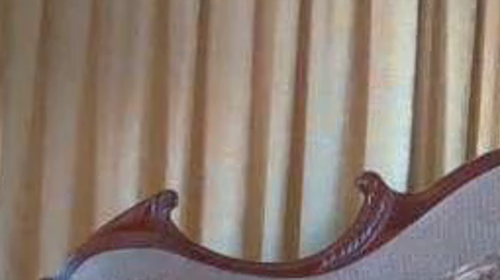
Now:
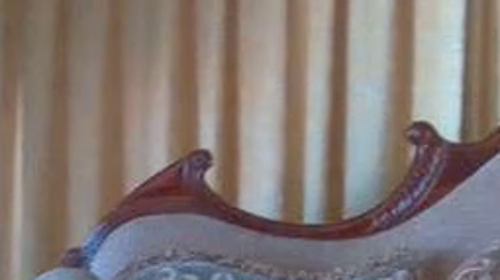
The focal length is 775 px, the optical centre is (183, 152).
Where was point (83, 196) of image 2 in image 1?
[54, 230]
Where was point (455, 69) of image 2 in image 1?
[405, 124]
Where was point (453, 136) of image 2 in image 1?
[400, 186]
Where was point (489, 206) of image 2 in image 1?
[428, 251]
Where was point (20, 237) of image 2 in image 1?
out of view
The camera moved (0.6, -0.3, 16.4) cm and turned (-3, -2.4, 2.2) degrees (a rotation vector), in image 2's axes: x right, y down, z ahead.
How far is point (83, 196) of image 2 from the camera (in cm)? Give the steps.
Match in image 1: (54, 230)
Lens distortion: small
Without the rotation = (54, 230) rotated by (3, 2.4, -2.2) degrees = (90, 193)
Shift in x = 90 − 83 = 7 px, too small to triangulate
Estimated depth ≈ 253.0 cm
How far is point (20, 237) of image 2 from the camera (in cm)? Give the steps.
Match in image 1: out of view, so can't triangulate
Estimated depth ≈ 255.2 cm
